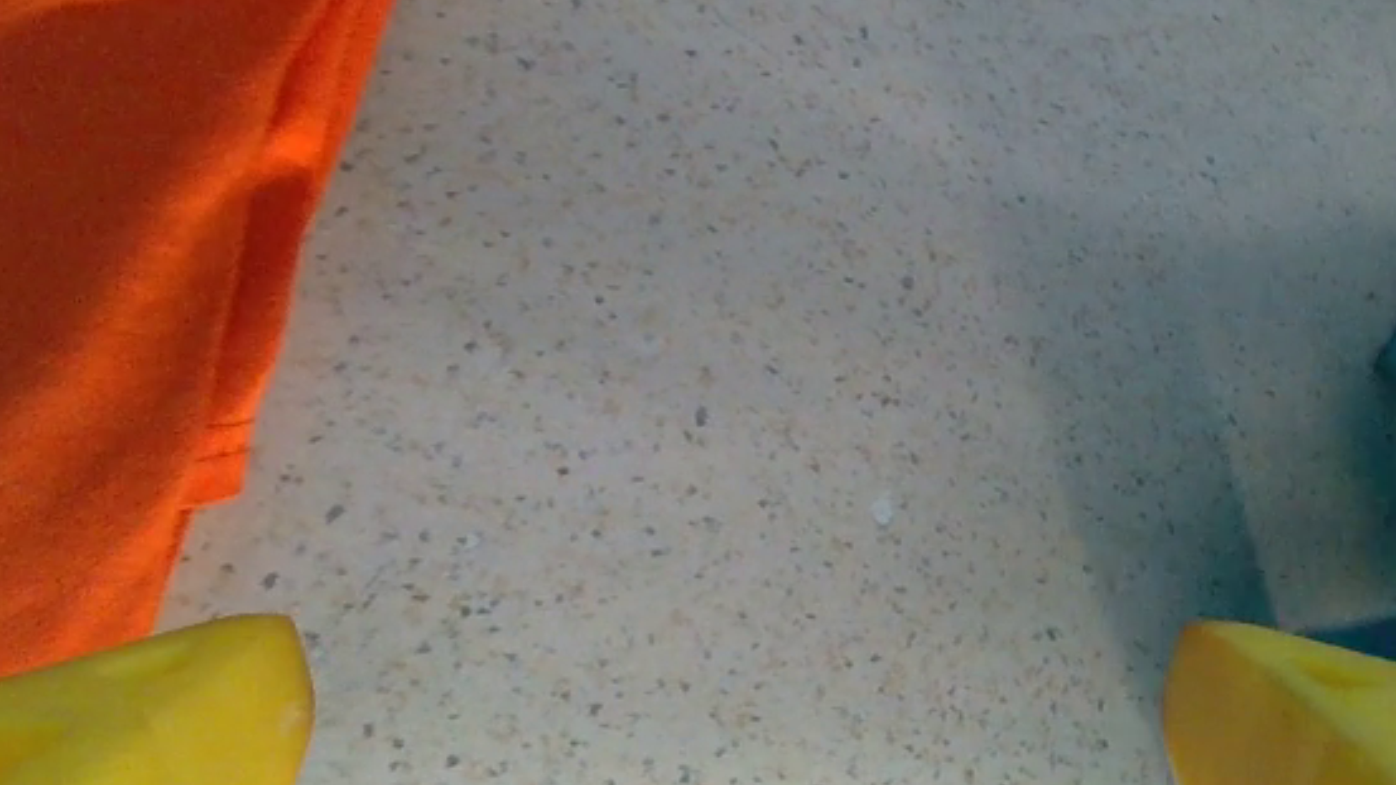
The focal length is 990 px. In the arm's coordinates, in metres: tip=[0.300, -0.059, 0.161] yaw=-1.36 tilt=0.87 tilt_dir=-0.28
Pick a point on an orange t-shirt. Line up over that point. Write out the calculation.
Orange t-shirt: at (89, 137)
Spot straight below the gripper: (410, 615)
Error right in the image ≈ -0.073 m
Error up in the image ≈ 0.085 m
Image right, in the arm's axes = (cos(yaw), sin(yaw)) = (cos(-1.36), sin(-1.36)) = (0.209, -0.978)
Image up, in the arm's axes = (-sin(yaw), cos(yaw)) = (0.978, 0.209)
Move = error right × image right + error up × image up = -0.073 × (0.209, -0.978) + 0.085 × (0.978, 0.209) = (0.068, 0.089) m
New position = tip + move = (0.300, -0.059) + (0.068, 0.089) = (0.368, 0.030) m
Distance to move = √(0.068² + 0.089²) = 0.112 m
Lined up to begin with (within 0.02 m)? 0.112 ≥ 0.02, so no
